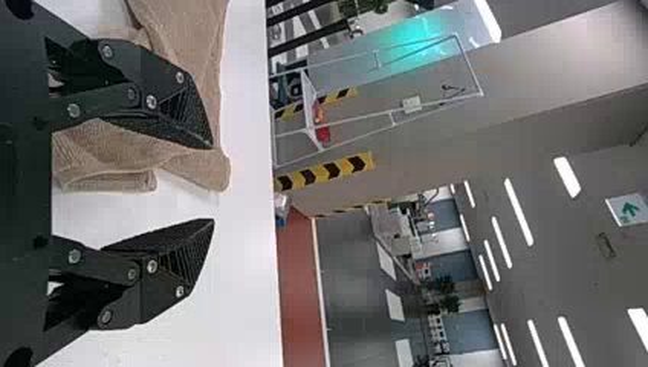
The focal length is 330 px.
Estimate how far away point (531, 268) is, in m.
6.121
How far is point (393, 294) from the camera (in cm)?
728.4
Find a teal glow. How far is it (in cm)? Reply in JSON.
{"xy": [416, 35], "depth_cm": 264.5}
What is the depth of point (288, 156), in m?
2.569
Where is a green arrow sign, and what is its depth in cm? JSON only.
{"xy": [630, 210], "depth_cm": 247.6}
